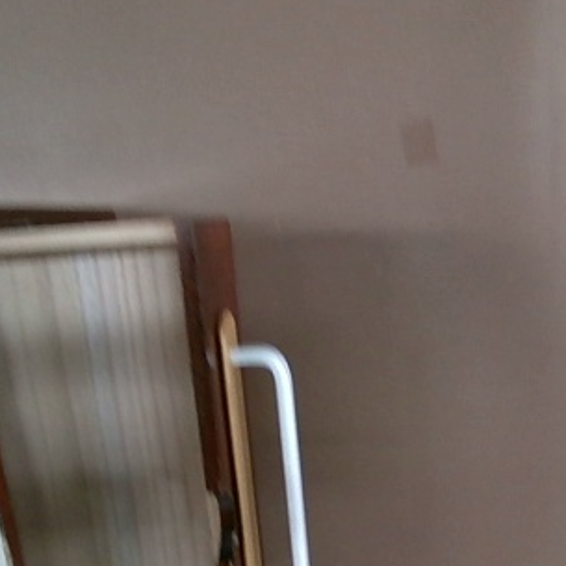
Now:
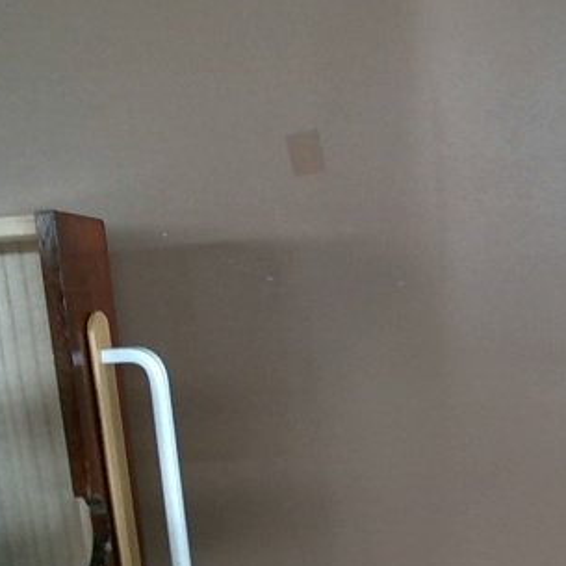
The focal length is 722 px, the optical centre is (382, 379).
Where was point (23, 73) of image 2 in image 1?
[143, 63]
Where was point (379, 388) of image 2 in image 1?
[484, 378]
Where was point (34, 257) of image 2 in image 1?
[165, 259]
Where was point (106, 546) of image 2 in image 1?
[233, 538]
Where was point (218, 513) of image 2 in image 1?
[322, 494]
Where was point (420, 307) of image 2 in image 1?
[529, 298]
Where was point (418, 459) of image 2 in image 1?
[520, 449]
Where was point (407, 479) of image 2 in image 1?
[508, 468]
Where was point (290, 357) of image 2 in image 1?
[397, 345]
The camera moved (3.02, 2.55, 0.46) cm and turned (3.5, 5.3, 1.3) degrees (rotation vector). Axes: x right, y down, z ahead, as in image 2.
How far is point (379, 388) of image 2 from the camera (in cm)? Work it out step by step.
Same point in image 1: (484, 378)
Lens distortion: small
Without the rotation = (484, 378) rotated by (-3.5, -5.3, -1.3) degrees = (417, 420)
Disparity in x = 417 - 379 = 38 px
Pixels from centre = 417 - 382 = 35 px
Depth = (focal length · move right - pixels from centre · move ahead) / disparity = (722 · 3.02 - 35 · 0.46) / 38 = (2180.44 - 16.1) / 38 = 2164.34 / 38 = 57.0 cm
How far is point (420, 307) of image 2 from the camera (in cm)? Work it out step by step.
Same point in image 1: (529, 298)
Lens distortion: small
Without the rotation = (529, 298) rotated by (-3.5, -5.3, -1.3) degrees = (459, 341)
Disparity in x = 459 - 420 = 39 px
Pixels from centre = 459 - 382 = 77 px
Depth = (focal length · move right - pixels from centre · move ahead) / disparity = (722 · 3.02 - 77 · 0.46) / 39 = (2180.44 - 35.42) / 39 = 2145.02 / 39 = 55.0 cm
